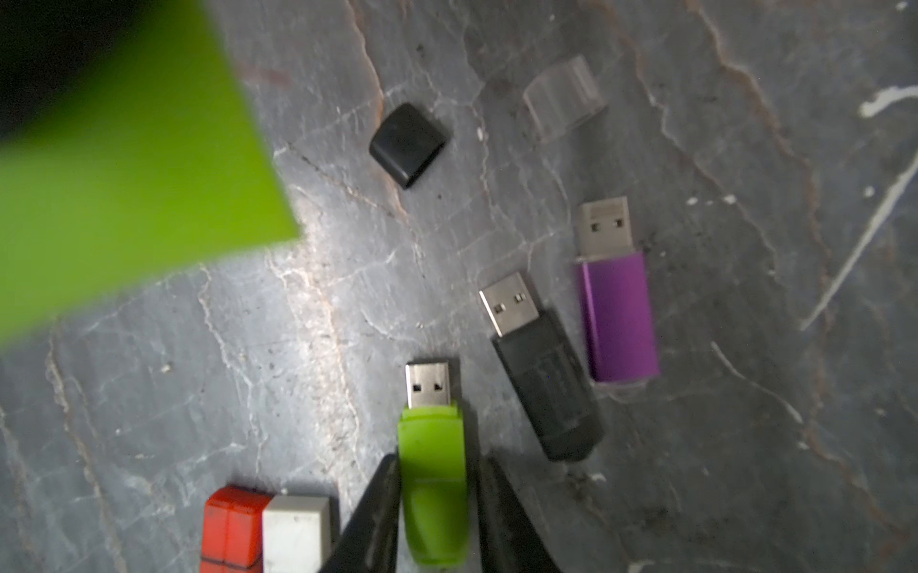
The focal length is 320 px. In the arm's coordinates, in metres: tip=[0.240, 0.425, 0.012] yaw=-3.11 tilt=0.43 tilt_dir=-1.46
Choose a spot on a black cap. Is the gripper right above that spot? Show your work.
Black cap: pixel (409, 143)
Where the gripper would land: (444, 470)
Offset right in the image ~ -0.009 m
Offset up in the image ~ 0.086 m
Image right, in the arm's axes = (cos(yaw), sin(yaw)) = (cos(-3.11), sin(-3.11)) = (-1.000, -0.032)
Image up, in the arm's axes = (-sin(yaw), cos(yaw)) = (0.032, -1.000)
Move = offset right * image right + offset up * image up = -0.009 * (-1.000, -0.032) + 0.086 * (0.032, -1.000) = (0.012, -0.086) m
Target = tip + move = (0.240, 0.425) + (0.012, -0.086) = (0.252, 0.339) m
Length of the move = sqrt(0.012**2 + (-0.086)**2) = 0.087 m
Lined up (within 0.02 m)? 0.087 >= 0.02, so no
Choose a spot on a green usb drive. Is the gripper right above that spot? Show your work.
Green usb drive: pixel (432, 472)
Where the gripper would land: (444, 470)
Offset right in the image ~ -0.003 m
Offset up in the image ~ 0.003 m
Image right, in the arm's axes = (cos(yaw), sin(yaw)) = (cos(-3.11), sin(-3.11)) = (-1.000, -0.032)
Image up, in the arm's axes = (-sin(yaw), cos(yaw)) = (0.032, -1.000)
Move = offset right * image right + offset up * image up = -0.003 * (-1.000, -0.032) + 0.003 * (0.032, -1.000) = (0.003, -0.003) m
Target = tip + move = (0.240, 0.425) + (0.003, -0.003) = (0.243, 0.422) m
Length of the move = sqrt(0.003**2 + (-0.003)**2) = 0.004 m
Lined up (within 0.02 m)? 0.004 < 0.02, so yes
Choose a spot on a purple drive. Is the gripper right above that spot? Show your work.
Purple drive: pixel (618, 312)
Where the gripper would land: (444, 470)
Offset right in the image ~ 0.046 m
Offset up in the image ~ 0.046 m
Image right, in the arm's axes = (cos(yaw), sin(yaw)) = (cos(-3.11), sin(-3.11)) = (-1.000, -0.032)
Image up, in the arm's axes = (-sin(yaw), cos(yaw)) = (0.032, -1.000)
Move = offset right * image right + offset up * image up = 0.046 * (-1.000, -0.032) + 0.046 * (0.032, -1.000) = (-0.045, -0.047) m
Target = tip + move = (0.240, 0.425) + (-0.045, -0.047) = (0.195, 0.378) m
Length of the move = sqrt((-0.045)**2 + (-0.047)**2) = 0.065 m
Lined up (within 0.02 m)? 0.065 >= 0.02, so no
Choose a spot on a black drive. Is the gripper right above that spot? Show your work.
Black drive: pixel (540, 377)
Where the gripper would land: (444, 470)
Offset right in the image ~ 0.026 m
Offset up in the image ~ 0.028 m
Image right, in the arm's axes = (cos(yaw), sin(yaw)) = (cos(-3.11), sin(-3.11)) = (-1.000, -0.032)
Image up, in the arm's axes = (-sin(yaw), cos(yaw)) = (0.032, -1.000)
Move = offset right * image right + offset up * image up = 0.026 * (-1.000, -0.032) + 0.028 * (0.032, -1.000) = (-0.025, -0.029) m
Target = tip + move = (0.240, 0.425) + (-0.025, -0.029) = (0.215, 0.396) m
Length of the move = sqrt((-0.025)**2 + (-0.029)**2) = 0.038 m
Lined up (within 0.02 m)? 0.038 >= 0.02, so no
